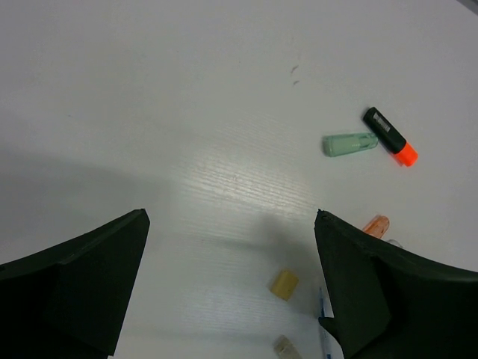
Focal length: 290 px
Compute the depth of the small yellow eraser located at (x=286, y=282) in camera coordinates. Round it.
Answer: 36 centimetres.
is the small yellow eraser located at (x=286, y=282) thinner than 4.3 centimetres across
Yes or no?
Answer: yes
